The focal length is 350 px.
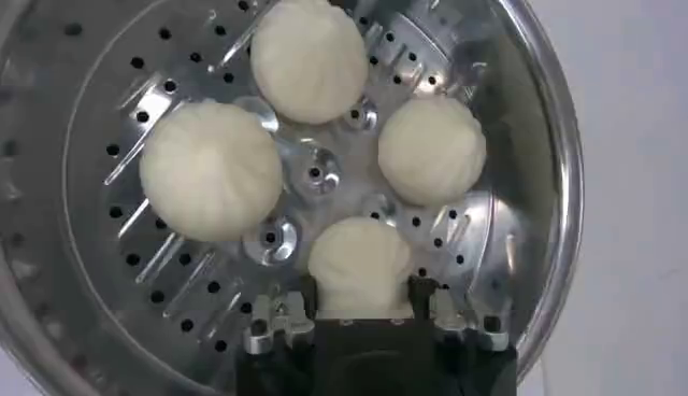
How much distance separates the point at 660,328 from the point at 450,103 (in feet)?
1.095

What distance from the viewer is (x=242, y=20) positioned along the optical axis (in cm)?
23.2

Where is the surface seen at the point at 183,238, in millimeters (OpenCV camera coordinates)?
(-97, 21, 208)

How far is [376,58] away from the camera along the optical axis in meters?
0.257

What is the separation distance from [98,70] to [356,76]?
0.150m

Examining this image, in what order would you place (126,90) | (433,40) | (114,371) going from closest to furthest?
(114,371) < (126,90) < (433,40)

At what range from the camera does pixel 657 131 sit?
1.202 feet

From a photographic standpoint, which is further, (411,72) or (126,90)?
(411,72)

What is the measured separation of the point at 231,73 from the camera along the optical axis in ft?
0.749

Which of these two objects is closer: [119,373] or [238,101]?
[119,373]

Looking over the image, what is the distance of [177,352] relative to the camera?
0.652 feet

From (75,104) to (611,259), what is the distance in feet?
1.511

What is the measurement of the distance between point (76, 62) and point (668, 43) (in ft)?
1.721

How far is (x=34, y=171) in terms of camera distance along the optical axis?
171 millimetres

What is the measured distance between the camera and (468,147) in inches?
8.51

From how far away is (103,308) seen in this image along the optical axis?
18.9 centimetres

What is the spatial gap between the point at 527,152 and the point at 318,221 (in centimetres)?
14.0

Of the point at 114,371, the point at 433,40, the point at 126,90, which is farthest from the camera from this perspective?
the point at 433,40

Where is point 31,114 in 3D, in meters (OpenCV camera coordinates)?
(-0.152, -0.043, 0.167)

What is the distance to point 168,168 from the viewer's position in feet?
0.557

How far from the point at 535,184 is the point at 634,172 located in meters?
0.239

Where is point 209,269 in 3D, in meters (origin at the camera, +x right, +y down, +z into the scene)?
(-0.083, 0.040, 0.210)

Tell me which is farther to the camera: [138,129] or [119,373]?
[138,129]
